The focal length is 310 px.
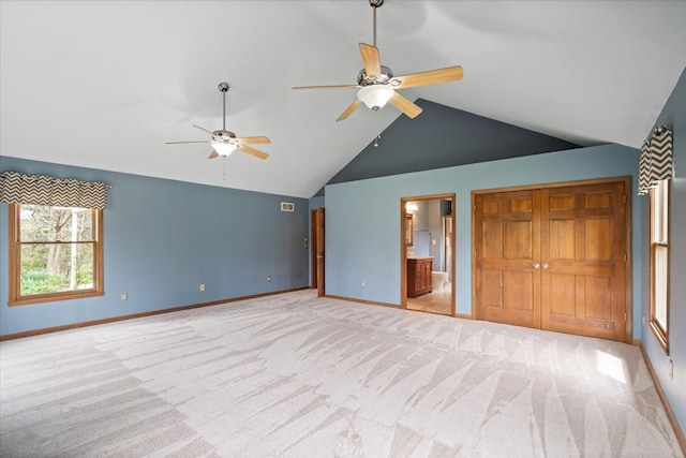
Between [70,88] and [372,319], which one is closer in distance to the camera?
[70,88]

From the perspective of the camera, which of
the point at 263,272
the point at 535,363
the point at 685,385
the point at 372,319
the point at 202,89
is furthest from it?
the point at 263,272

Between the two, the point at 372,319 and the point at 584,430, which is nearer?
the point at 584,430

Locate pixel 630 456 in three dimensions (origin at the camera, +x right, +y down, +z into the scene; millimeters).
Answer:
(1773, 1400, 1898)

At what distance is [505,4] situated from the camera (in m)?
2.10

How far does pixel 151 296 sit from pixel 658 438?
6.43 m

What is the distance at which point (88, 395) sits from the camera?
8.75 ft

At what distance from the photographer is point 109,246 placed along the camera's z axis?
4961 millimetres

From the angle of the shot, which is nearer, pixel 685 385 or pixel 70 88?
pixel 685 385

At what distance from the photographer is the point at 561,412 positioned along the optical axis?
93.4 inches

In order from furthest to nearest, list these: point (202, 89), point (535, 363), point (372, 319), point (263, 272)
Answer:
point (263, 272) → point (372, 319) → point (202, 89) → point (535, 363)

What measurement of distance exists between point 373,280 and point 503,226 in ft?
8.44

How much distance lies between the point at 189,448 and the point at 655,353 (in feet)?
13.1

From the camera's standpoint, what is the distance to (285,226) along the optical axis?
7.73 metres

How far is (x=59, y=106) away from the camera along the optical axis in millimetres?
3656

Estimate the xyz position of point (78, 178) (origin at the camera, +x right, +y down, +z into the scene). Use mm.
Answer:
(-4016, -766, 4684)

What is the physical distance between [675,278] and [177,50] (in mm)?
4954

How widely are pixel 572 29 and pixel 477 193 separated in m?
3.10

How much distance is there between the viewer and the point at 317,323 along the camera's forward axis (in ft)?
15.8

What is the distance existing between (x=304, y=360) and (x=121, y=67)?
12.3 ft

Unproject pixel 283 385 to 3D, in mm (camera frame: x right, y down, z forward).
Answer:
(-541, 1424, 2805)

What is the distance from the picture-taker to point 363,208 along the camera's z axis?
6355 mm

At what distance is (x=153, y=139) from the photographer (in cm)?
462
